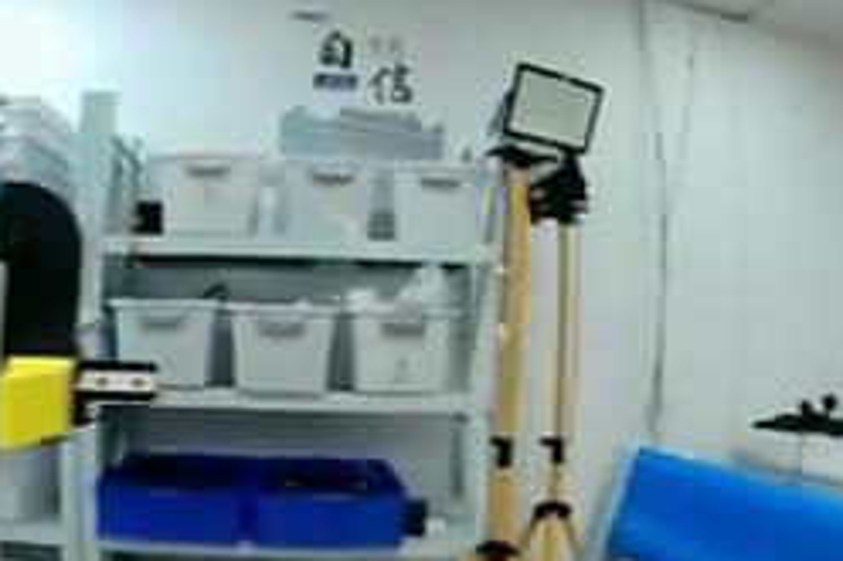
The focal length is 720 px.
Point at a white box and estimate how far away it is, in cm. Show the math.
Position in the image: (287, 341)
Edge pixels: (234, 348), (329, 351)
Size in pixels = √((329 − 234)² + (351 − 348)²) = 95 px
Actual size ≈ 24.9 cm
Depth = focal length × actual size / size in pixels = 720 × 24.9 / 95 = 188.7 cm
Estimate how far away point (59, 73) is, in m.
2.422
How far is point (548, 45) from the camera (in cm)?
255.8
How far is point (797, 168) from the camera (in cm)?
265.5
